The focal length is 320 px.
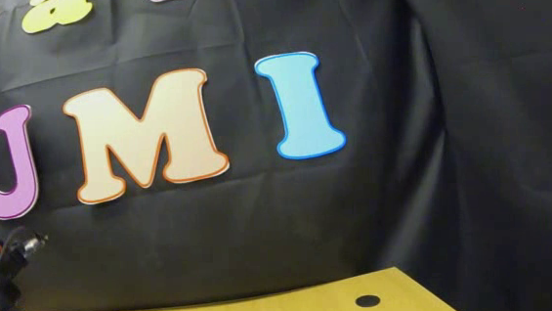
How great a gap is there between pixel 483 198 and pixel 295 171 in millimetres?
576

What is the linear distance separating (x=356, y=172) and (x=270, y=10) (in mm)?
552

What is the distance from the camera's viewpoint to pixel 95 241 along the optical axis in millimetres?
617

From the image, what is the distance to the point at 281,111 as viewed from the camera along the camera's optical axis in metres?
0.763

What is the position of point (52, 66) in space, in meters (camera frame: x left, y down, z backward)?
(0.559, -0.308, -0.657)

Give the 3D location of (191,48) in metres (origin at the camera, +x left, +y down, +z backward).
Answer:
(0.196, -0.319, -0.751)

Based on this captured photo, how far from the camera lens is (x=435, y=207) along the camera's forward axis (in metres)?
0.838

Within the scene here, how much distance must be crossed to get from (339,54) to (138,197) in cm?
67.2

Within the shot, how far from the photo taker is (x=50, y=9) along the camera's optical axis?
679 millimetres

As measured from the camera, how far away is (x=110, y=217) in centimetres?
62.9

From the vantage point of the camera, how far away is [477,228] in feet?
2.603

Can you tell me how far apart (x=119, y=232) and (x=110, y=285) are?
0.161 m

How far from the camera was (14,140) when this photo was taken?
57.6cm

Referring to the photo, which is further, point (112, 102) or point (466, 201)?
point (466, 201)

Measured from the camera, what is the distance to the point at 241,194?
2.302ft

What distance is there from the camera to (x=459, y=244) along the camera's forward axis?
85.1 cm

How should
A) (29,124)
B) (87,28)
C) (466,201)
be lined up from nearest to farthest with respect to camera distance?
(29,124) → (87,28) → (466,201)

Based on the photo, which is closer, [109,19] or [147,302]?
[147,302]

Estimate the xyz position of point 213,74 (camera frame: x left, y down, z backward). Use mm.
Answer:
(143, -229, -749)

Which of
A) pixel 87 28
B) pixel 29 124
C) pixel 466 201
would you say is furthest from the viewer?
pixel 466 201

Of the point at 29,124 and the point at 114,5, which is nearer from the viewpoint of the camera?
the point at 29,124

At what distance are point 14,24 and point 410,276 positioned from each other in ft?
4.791

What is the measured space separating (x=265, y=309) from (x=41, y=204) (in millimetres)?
605
